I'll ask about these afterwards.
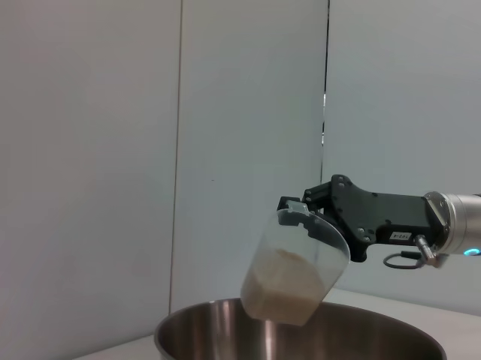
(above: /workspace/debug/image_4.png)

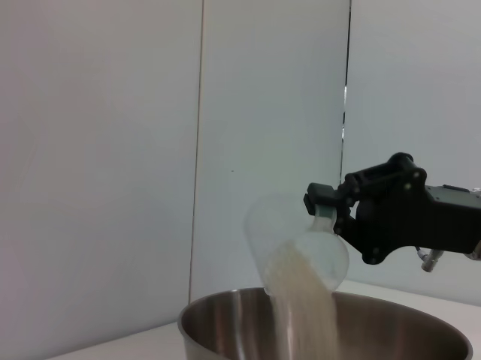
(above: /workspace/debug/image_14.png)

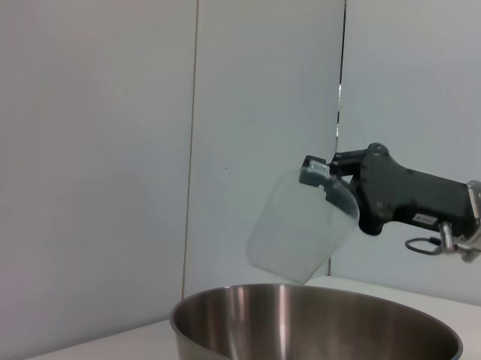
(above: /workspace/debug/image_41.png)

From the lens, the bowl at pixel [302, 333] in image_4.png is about 47.1 centimetres away.
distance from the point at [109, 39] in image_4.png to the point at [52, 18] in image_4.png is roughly 7.5 centimetres
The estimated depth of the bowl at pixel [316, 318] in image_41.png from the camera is 47.2 centimetres.
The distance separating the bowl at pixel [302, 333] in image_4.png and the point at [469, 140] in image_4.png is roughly 56.4 centimetres.
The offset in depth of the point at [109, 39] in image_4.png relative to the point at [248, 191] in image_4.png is -24.0 centimetres.
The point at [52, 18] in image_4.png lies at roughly 51.4 centimetres from the camera.
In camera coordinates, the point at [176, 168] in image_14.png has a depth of 64.3 centimetres.
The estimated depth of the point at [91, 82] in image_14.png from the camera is 53.7 centimetres.
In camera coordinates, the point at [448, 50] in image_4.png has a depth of 86.9 centimetres.
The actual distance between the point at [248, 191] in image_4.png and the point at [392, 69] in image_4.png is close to 40.6 centimetres.
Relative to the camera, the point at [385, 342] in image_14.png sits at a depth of 43.0 centimetres.
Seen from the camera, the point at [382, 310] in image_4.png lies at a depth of 82.7 centimetres.
